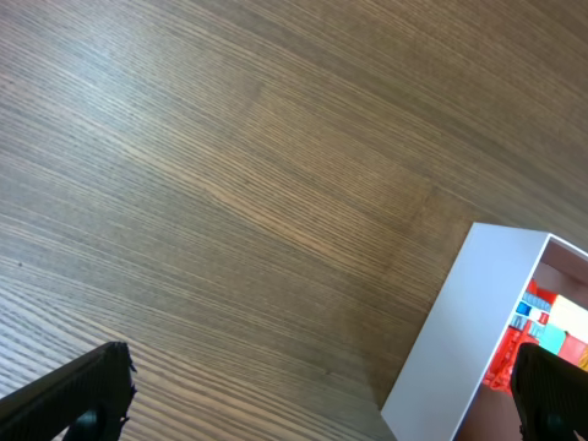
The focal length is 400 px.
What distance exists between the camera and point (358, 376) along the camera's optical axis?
0.338 metres

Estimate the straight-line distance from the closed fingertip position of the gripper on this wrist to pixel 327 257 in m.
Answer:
0.233

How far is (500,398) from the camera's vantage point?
0.356 m

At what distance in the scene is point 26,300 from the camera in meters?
0.301

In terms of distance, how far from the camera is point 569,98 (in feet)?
1.136

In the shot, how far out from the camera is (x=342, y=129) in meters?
0.321

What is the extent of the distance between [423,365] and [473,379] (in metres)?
0.061

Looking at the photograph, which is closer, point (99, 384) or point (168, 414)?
point (99, 384)

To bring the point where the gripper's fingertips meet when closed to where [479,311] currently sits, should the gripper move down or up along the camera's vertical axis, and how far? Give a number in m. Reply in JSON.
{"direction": "down", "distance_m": 0.034}

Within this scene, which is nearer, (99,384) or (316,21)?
(99,384)

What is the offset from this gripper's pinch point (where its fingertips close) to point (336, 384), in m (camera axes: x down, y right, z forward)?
(0.105, 0.030, 0.241)

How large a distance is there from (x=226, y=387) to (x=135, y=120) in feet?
0.717

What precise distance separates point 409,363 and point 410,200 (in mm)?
141

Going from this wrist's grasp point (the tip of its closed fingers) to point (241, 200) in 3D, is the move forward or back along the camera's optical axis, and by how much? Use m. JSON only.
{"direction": "forward", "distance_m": 0.220}

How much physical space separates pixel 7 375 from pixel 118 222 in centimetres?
13.6

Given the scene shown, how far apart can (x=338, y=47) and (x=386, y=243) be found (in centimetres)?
16.5

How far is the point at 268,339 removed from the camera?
32.6 cm

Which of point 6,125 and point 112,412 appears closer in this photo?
point 112,412

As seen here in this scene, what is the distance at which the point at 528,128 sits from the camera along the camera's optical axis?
0.343 meters

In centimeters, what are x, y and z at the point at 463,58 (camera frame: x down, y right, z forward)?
(-14.0, 14.6, 33.1)

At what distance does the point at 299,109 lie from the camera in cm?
31.6

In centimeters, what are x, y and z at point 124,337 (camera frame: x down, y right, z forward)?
(8.9, -12.8, 31.1)

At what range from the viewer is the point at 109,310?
309 mm

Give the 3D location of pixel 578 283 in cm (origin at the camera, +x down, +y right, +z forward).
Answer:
(6.0, 27.3, 35.8)

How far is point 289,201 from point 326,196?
30 mm

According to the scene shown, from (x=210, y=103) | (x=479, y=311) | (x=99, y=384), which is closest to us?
(x=99, y=384)

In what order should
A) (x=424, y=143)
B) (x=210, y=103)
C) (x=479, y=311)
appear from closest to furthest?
(x=479, y=311) → (x=210, y=103) → (x=424, y=143)
